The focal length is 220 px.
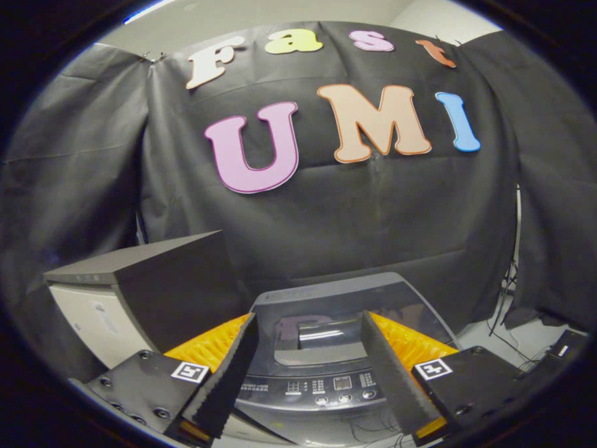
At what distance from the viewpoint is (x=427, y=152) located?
1.857 feet

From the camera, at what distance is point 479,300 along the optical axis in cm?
62.8

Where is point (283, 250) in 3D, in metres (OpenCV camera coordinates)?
(-0.045, 0.093, 0.643)

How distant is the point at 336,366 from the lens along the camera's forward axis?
0.229m

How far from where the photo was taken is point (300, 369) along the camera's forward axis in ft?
0.767

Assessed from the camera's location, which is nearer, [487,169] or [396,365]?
[396,365]

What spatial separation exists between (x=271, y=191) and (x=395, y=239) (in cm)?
41.1

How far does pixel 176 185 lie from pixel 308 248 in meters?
0.499

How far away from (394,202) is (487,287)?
2.143 feet

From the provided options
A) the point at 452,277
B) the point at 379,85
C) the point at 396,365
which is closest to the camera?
the point at 396,365

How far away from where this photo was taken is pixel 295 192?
24.17 inches

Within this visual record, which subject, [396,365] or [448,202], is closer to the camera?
[396,365]

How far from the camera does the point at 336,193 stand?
606 mm

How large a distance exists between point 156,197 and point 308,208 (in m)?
0.507

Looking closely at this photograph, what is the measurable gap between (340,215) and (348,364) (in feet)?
1.523

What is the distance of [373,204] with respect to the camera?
0.603 meters

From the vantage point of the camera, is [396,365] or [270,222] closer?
[396,365]

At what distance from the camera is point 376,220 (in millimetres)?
609

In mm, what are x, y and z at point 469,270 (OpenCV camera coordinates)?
(645, 195, 610)

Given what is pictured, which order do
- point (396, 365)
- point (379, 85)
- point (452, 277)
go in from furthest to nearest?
point (452, 277), point (379, 85), point (396, 365)

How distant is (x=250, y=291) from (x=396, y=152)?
2.258 ft

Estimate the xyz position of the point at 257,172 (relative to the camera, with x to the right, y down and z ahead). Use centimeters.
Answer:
(-12.3, -17.7, 61.5)

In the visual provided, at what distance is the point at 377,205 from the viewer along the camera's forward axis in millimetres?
602
